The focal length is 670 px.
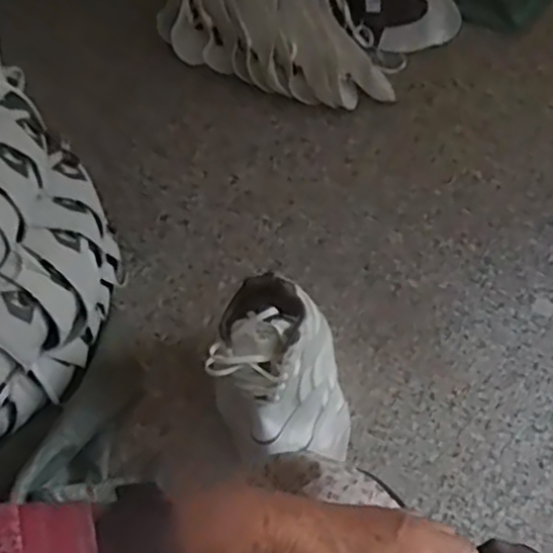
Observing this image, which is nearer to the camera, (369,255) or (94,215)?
(94,215)

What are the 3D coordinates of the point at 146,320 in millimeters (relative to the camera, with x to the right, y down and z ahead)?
(-188, 69, 1030)

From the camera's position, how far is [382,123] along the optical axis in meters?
1.21

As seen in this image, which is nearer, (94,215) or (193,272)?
(94,215)

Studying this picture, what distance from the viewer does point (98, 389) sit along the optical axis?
93.7 cm

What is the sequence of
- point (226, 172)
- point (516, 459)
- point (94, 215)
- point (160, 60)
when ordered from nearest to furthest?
point (516, 459) → point (94, 215) → point (226, 172) → point (160, 60)

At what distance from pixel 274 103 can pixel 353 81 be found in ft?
0.47

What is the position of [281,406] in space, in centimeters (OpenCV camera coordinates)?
(0.7, 16.1, 81.9)

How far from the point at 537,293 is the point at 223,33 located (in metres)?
0.71

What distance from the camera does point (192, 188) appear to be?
116.3 centimetres

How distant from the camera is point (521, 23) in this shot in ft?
4.32

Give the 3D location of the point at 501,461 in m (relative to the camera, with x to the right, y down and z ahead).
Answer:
(0.300, 0.246, 0.842)

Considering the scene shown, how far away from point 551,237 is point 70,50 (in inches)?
37.40

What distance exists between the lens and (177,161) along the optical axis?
1198 mm

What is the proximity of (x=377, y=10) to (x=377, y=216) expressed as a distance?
1.481 ft

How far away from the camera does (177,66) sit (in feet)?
4.32

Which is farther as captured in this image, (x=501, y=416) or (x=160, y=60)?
(x=160, y=60)

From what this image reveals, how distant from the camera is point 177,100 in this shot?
4.152ft

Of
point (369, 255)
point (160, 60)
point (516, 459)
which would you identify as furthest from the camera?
point (160, 60)

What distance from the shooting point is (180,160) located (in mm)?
1198

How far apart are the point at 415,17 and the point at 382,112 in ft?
0.69

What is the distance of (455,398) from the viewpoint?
89.9cm

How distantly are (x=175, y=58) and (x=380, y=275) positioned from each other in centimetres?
59.3
